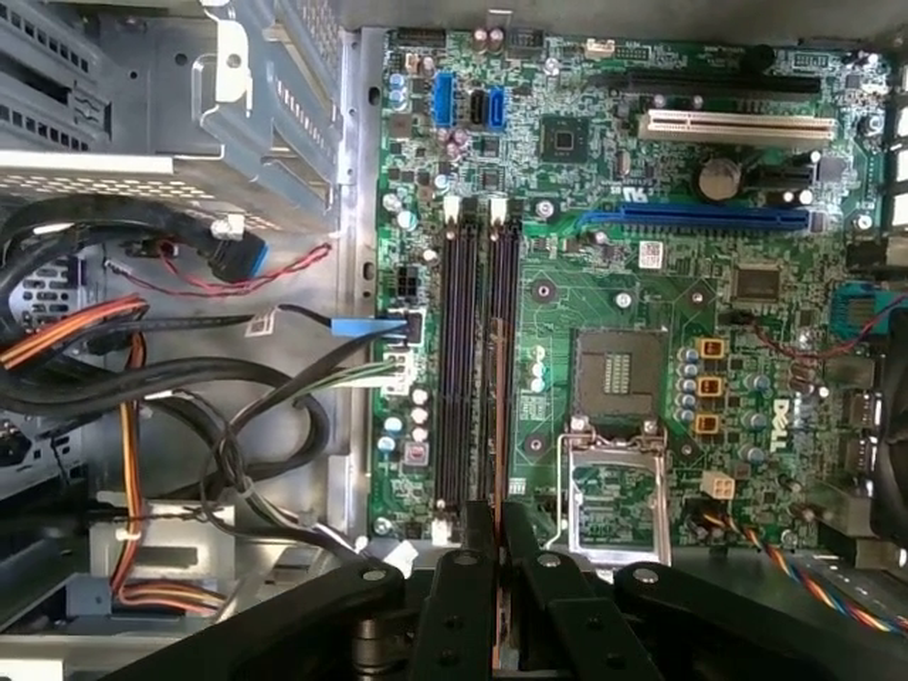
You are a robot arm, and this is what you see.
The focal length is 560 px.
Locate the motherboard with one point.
(x=639, y=328)
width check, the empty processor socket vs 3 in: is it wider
Nope
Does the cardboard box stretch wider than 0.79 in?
Can't see any cardboard box
